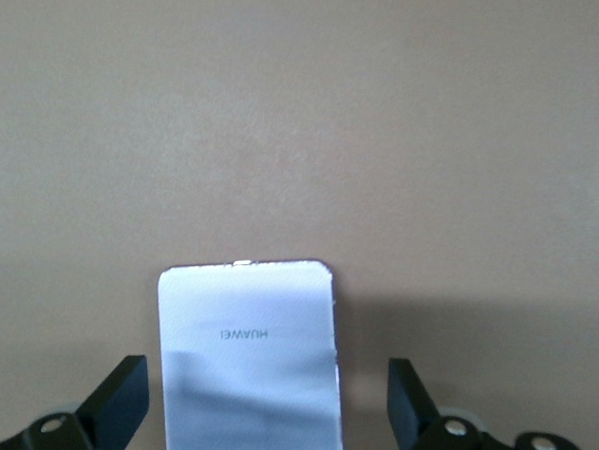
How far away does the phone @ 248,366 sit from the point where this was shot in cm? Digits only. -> 16.9
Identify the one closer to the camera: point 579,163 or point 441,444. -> point 441,444
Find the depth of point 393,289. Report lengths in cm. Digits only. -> 18.5
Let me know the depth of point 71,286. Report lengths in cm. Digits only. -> 19.2
